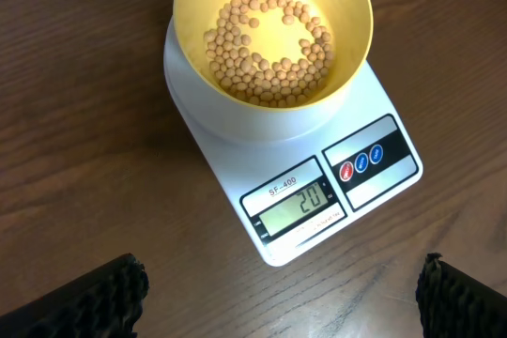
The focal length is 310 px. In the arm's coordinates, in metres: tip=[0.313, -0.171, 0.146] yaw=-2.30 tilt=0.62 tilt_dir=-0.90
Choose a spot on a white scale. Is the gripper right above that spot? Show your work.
White scale: at (303, 183)
Where the gripper would land: (262, 242)
Gap right in the picture ~ 0.030 m
Gap up in the picture ~ 0.046 m
Picture right, in the arm's axes = (cos(yaw), sin(yaw)) = (cos(-2.30), sin(-2.30)) = (-0.666, -0.746)
Picture up, in the arm's axes = (-sin(yaw), cos(yaw)) = (0.746, -0.666)
Move = gap right * picture right + gap up * picture up = 0.030 * (-0.666, -0.746) + 0.046 * (0.746, -0.666) = (0.014, -0.053) m
Goal = tip + move = (0.313, -0.171) + (0.014, -0.053) = (0.327, -0.224) m
Length of the move = sqrt(0.014**2 + (-0.053)**2) = 0.055 m
Lined up (within 0.02 m)? 0.055 >= 0.02, so no
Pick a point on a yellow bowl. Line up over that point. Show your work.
Yellow bowl: at (345, 14)
Where the gripper would land: (262, 242)
Gap right in the picture ~ 0.050 m
Gap up in the picture ~ 0.157 m
Picture right, in the arm's axes = (cos(yaw), sin(yaw)) = (cos(-2.30), sin(-2.30)) = (-0.666, -0.746)
Picture up, in the arm's axes = (-sin(yaw), cos(yaw)) = (0.746, -0.666)
Move = gap right * picture right + gap up * picture up = 0.050 * (-0.666, -0.746) + 0.157 * (0.746, -0.666) = (0.084, -0.142) m
Goal = tip + move = (0.313, -0.171) + (0.084, -0.142) = (0.397, -0.313) m
Length of the move = sqrt(0.084**2 + (-0.142)**2) = 0.165 m
Lined up already (within 0.02 m)? 0.165 >= 0.02, so no
